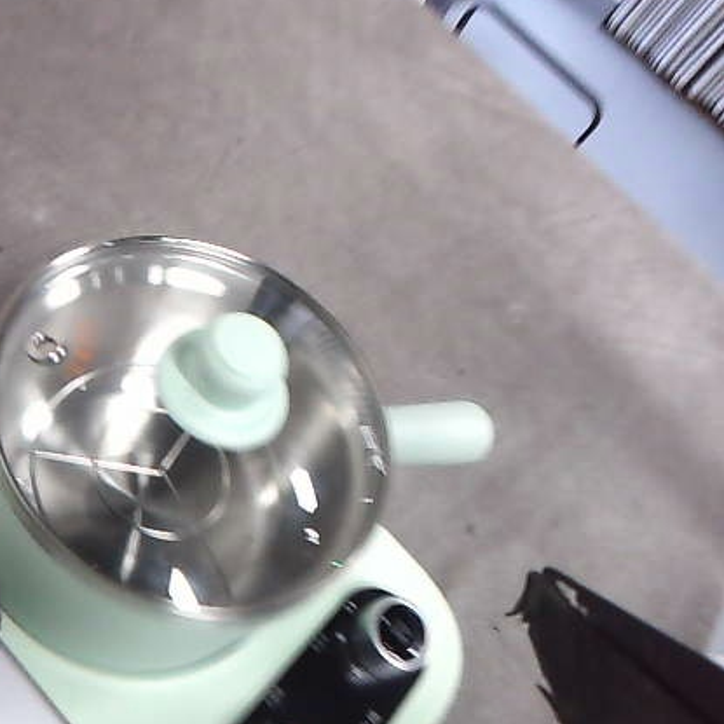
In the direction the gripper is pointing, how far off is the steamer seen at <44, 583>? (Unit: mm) 127 mm
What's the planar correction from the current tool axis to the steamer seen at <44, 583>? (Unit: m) 0.076 m left; 0.080 m down
